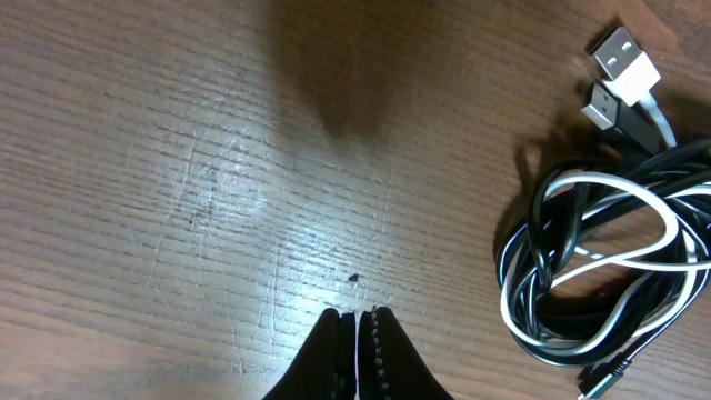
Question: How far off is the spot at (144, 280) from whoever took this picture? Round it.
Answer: 0.14 meters

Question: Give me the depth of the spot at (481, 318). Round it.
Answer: 0.17 meters

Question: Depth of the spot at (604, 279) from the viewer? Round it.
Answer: 0.16 meters

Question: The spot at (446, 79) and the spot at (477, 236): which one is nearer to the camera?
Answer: The spot at (446, 79)

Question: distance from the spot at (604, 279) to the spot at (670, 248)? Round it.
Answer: 0.03 meters

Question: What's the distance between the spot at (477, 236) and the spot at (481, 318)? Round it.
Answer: 0.05 meters

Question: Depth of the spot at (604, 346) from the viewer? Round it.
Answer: 0.16 meters

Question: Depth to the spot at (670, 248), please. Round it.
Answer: 0.15 meters

